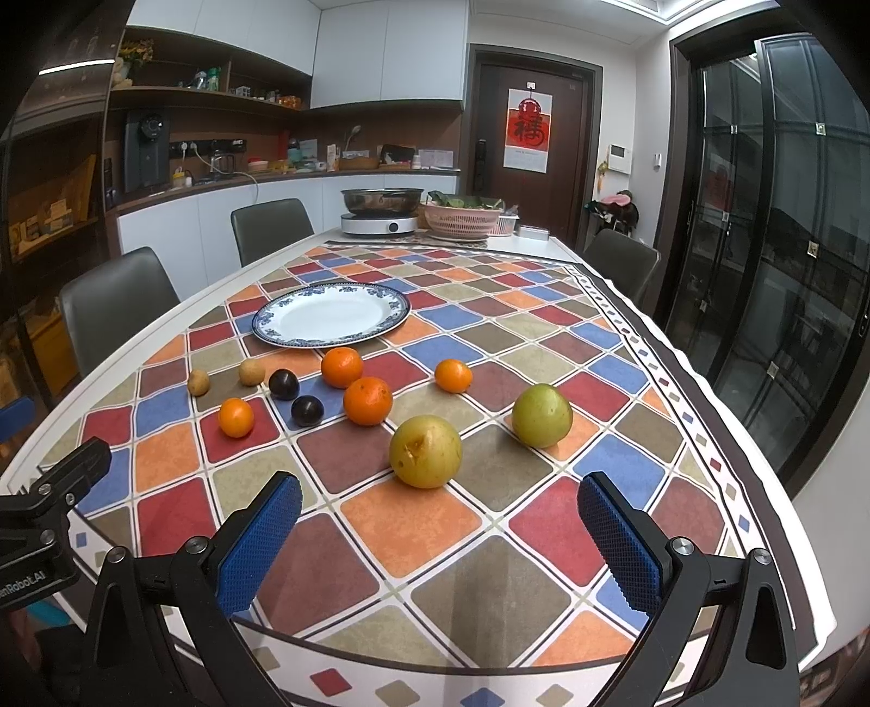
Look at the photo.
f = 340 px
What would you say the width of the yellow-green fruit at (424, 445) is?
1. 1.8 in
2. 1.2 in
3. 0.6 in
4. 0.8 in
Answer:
1.
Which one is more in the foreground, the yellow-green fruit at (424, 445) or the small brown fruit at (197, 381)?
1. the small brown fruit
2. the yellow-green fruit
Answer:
2.
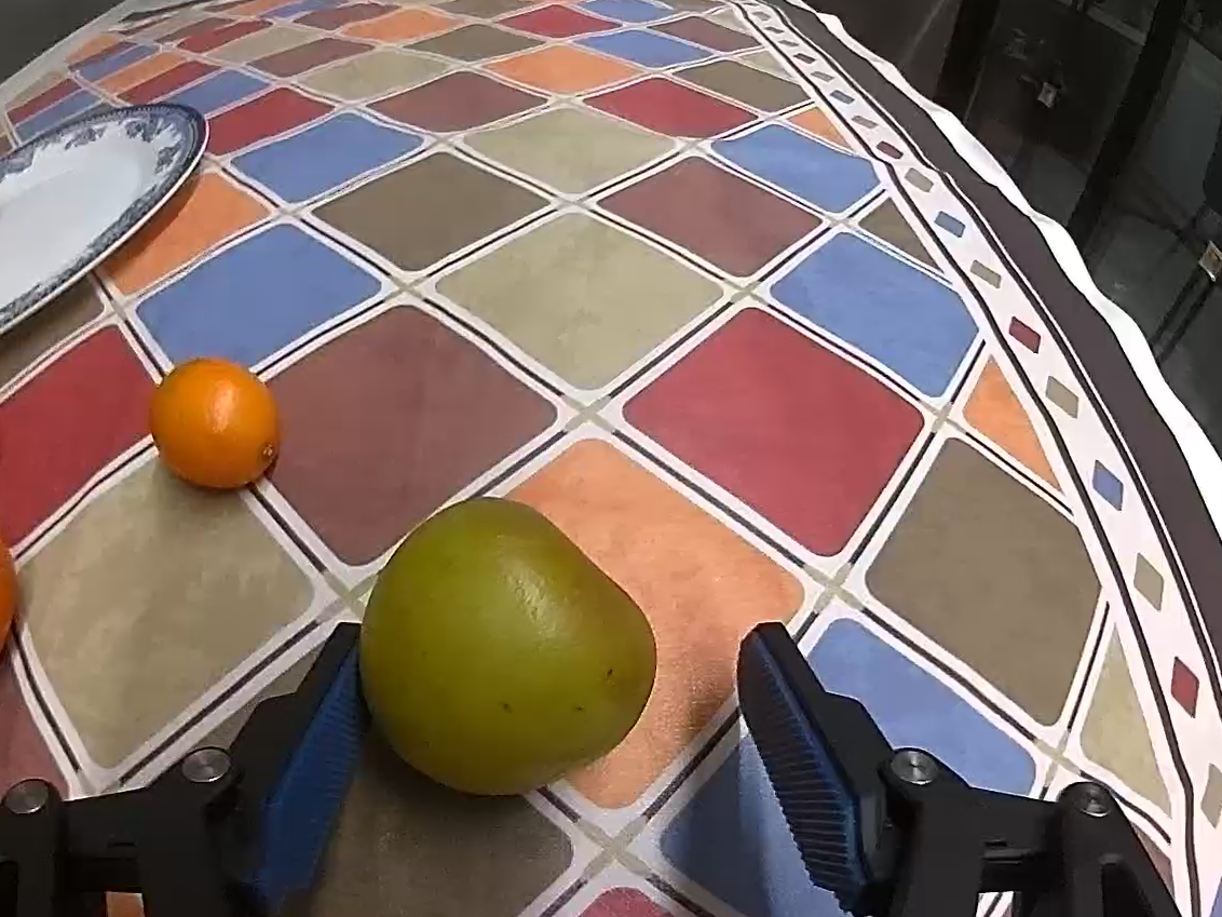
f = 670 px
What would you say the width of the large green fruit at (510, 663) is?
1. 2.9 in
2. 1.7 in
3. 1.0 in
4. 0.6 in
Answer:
2.
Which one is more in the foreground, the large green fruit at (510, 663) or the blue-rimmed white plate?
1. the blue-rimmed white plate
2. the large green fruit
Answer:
2.
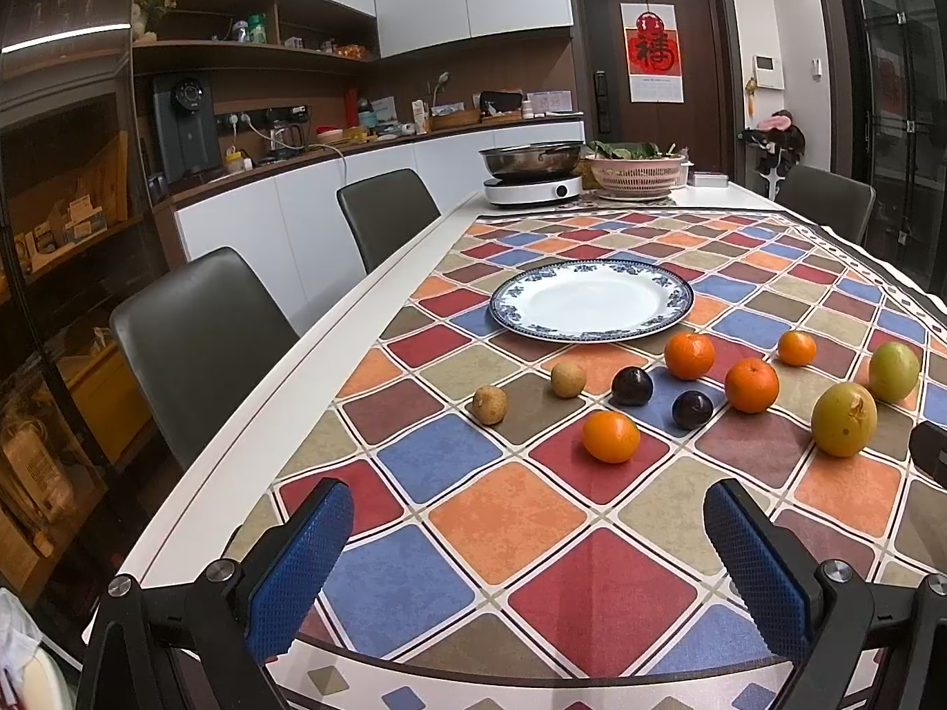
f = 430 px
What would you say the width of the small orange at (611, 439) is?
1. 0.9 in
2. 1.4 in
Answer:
2.
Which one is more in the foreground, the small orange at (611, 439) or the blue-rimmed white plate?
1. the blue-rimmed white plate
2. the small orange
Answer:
2.
